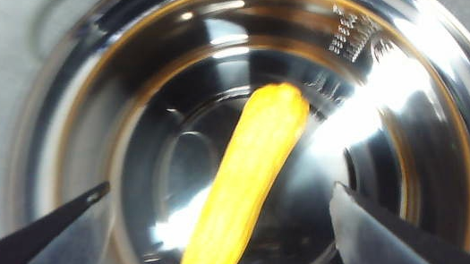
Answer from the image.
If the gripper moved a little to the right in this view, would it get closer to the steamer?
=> No.
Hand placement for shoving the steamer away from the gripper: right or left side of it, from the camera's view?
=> Right.
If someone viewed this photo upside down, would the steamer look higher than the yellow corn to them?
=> No.
